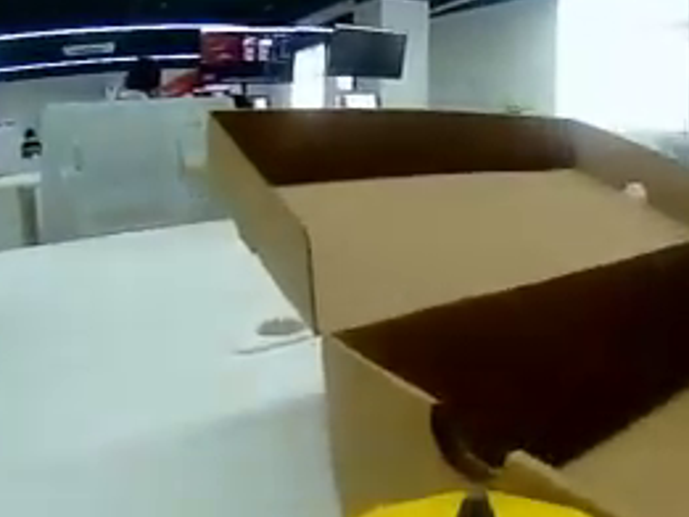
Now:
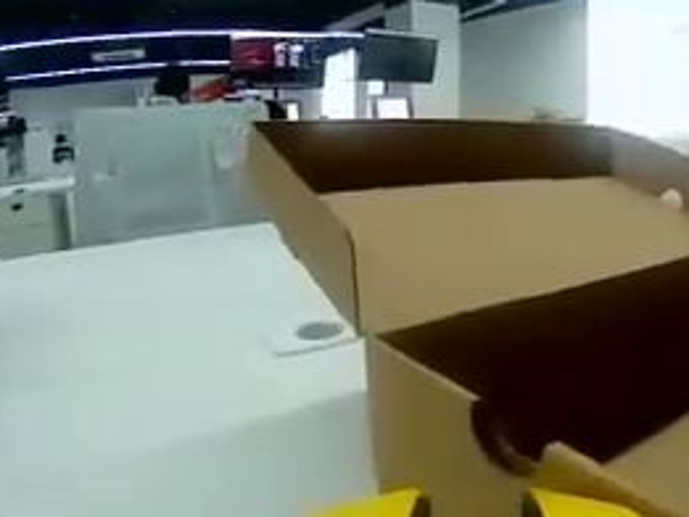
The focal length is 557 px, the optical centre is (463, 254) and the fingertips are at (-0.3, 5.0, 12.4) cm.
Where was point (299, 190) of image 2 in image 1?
[256, 184]
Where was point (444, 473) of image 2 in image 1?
[401, 476]
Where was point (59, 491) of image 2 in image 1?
[25, 492]
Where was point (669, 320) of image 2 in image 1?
[631, 317]
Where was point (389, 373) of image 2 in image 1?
[346, 373]
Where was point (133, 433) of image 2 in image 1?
[96, 433]
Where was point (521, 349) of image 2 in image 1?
[480, 346]
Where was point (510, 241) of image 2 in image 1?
[470, 235]
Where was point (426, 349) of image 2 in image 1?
[383, 349]
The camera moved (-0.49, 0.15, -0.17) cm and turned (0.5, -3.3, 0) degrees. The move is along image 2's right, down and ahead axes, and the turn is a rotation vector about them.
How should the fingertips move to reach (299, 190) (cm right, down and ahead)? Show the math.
Same point in image 1: (256, 184)
Lens distortion: small
Corrected for the turn = (256, 184) rotated by (-0.5, 3.3, 0) degrees = (292, 190)
Shift in x = 292 - 299 = -7 px, too small to triangulate
Estimated depth ~ 22.7 cm
Right of the camera ~ -6.9 cm
Down from the camera ~ -2.7 cm
From the fingertips = (right, down, depth) - fingertips = (-6.9, -2.7, 22.7) - (-0.3, 5.0, 12.4) = (-6.6, -7.7, 10.3) cm
If I closed now, would that point be between the fingertips? no
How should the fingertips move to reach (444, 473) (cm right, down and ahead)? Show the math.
Same point in image 1: (401, 476)
Lens distortion: too large to triangulate
Estimated depth ~ 15.1 cm
Right of the camera ~ -0.5 cm
Down from the camera ~ 6.3 cm
From the fingertips = (right, down, depth) - fingertips = (-0.5, 6.3, 15.1) - (-0.3, 5.0, 12.4) = (-0.2, 1.3, 2.7) cm
If I closed now, would that point be between the fingertips? no
